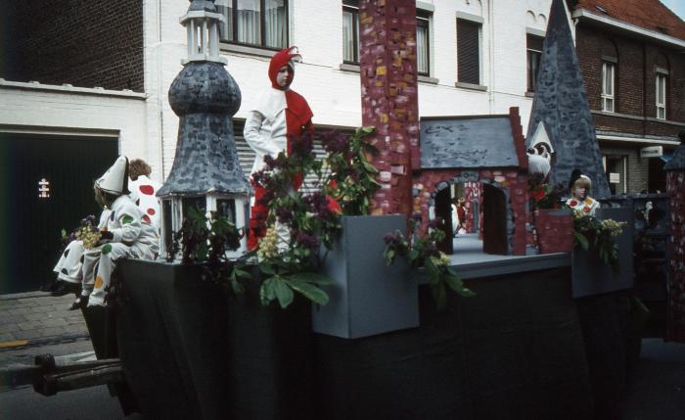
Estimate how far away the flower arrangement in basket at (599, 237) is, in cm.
400.8
